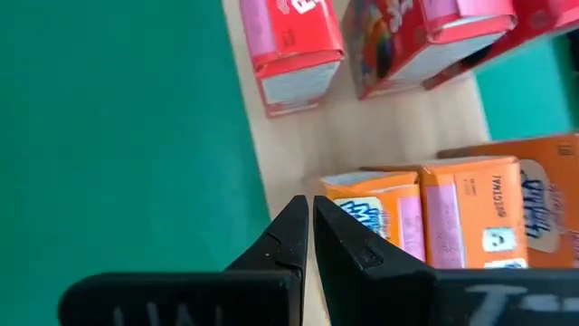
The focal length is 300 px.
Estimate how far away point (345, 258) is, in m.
0.070
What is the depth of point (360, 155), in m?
0.248
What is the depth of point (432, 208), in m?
0.134
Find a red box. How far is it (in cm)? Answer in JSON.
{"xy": [292, 27], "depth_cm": 12.5}
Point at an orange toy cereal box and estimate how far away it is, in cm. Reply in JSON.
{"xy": [547, 155], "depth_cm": 14.2}
